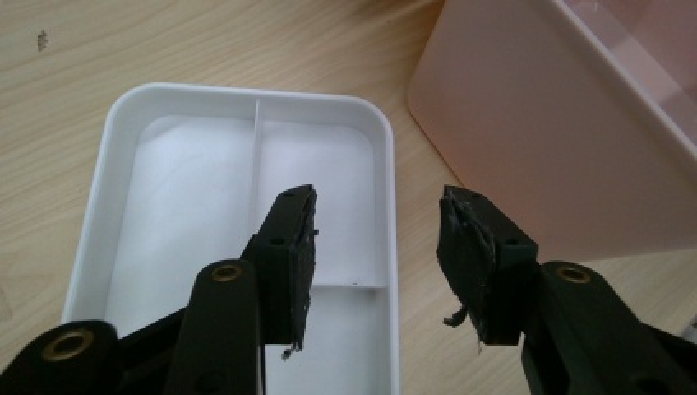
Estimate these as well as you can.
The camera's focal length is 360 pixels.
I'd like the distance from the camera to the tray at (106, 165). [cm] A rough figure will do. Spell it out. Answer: nineteen centimetres
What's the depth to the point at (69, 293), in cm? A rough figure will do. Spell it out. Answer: seventeen centimetres
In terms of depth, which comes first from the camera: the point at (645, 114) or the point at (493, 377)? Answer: the point at (645, 114)
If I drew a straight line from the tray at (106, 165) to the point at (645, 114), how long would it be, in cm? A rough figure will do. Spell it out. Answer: twenty-four centimetres
